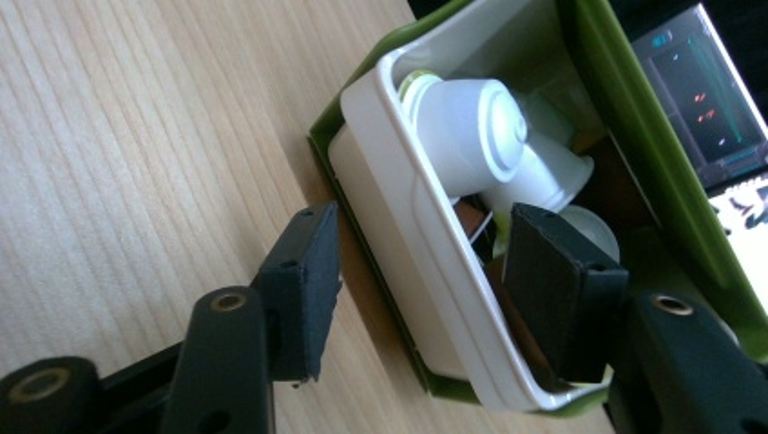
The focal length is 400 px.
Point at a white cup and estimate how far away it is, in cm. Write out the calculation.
Location: (462, 113)
Endpoints: (447, 80), (499, 184)
Apparent size = sqrt((499 - 447)^2 + (184 - 80)^2) = 116 px
Physical size ≈ 4.2 cm
Distance = focal length * physical size / apparent size = 400 * 4.2 / 116 = 14.5 cm
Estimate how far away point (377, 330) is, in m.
0.176
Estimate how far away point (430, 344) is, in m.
0.168
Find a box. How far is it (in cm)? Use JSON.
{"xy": [551, 46], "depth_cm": 17.4}
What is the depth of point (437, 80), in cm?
15.4
